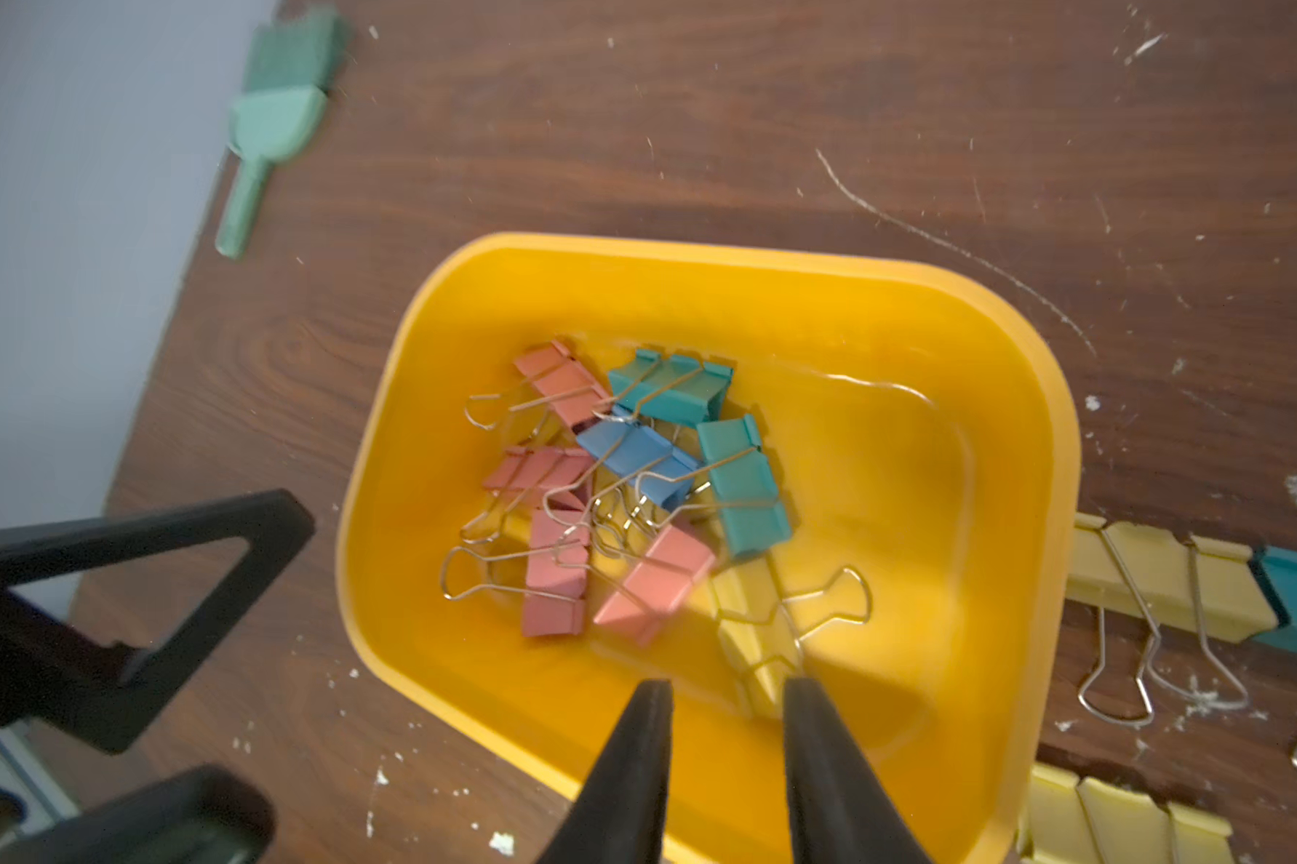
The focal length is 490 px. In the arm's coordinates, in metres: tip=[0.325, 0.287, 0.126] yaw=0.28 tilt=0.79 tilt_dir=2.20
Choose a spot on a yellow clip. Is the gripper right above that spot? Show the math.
Yellow clip: pixel (755, 633)
Going straight down, the gripper lands at: (793, 642)
Offset right in the picture: about -0.015 m
Offset up in the picture: about 0.002 m
Picture right, in the arm's axes = (cos(yaw), sin(yaw)) = (cos(0.28), sin(0.28)) = (0.961, 0.276)
Picture up, in the arm's axes = (-sin(yaw), cos(yaw)) = (-0.276, 0.961)
Move = offset right * picture right + offset up * picture up = -0.015 * (0.961, 0.276) + 0.002 * (-0.276, 0.961) = (-0.015, -0.002) m
Goal = tip + move = (0.325, 0.287) + (-0.015, -0.002) = (0.310, 0.285) m
Length of the move = sqrt((-0.015)^2 + (-0.002)^2) = 0.015 m
Lined up (within 0.02 m)? 0.015 < 0.02, so yes
